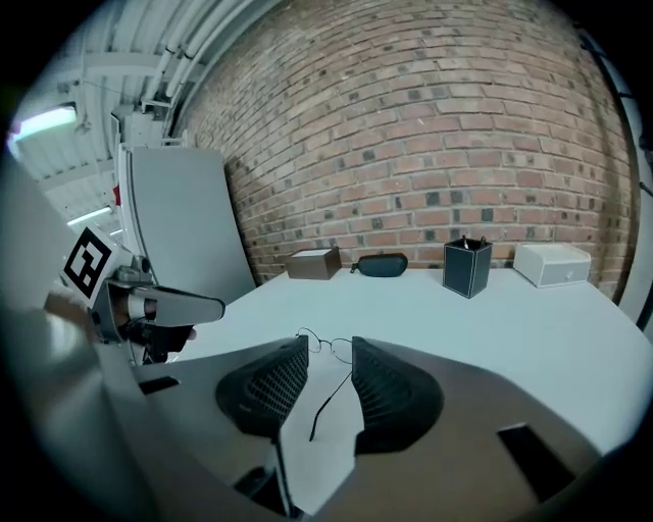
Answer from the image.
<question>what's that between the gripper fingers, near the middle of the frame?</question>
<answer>It's a pair of thin-framed eyeglasses.</answer>
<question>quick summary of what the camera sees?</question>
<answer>A gripper reaches over a white table with eyeglasses, a dark case and a few boxes and holders on it, in front of a brick wall.</answer>
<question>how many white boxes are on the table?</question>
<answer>just one</answer>
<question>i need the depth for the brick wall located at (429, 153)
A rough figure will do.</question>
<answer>Roughly 37 centimeters from the viewpoint.</answer>
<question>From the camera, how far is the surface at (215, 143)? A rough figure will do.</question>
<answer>76 centimeters.</answer>
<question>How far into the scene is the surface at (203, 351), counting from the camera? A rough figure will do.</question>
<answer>About 30 centimeters from the camera.</answer>
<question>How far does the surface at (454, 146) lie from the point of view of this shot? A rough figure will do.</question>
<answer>The depth is 32 centimeters.</answer>
